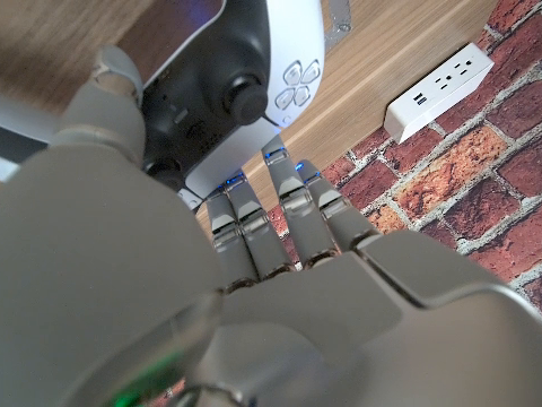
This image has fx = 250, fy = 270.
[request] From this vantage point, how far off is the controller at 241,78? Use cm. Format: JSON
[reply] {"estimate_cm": 9.4}
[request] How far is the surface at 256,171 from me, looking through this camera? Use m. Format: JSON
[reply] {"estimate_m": 0.358}
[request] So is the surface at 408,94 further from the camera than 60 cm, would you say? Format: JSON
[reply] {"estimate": false}
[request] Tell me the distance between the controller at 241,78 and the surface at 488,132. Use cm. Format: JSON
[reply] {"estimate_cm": 48.0}
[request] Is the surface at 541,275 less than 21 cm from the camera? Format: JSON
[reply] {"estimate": false}
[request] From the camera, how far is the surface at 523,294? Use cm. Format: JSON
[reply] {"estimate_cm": 36.8}
